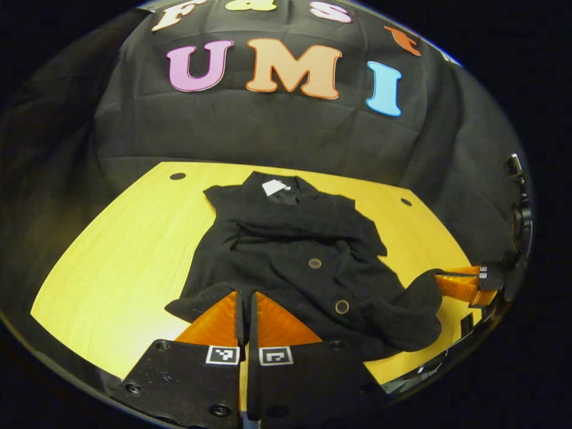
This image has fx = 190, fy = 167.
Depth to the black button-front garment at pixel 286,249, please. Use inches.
11.6

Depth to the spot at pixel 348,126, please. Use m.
0.598

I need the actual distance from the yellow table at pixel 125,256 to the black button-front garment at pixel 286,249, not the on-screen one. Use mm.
278

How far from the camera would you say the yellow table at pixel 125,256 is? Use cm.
22.5

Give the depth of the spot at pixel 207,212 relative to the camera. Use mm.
367

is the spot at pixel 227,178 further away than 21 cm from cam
yes

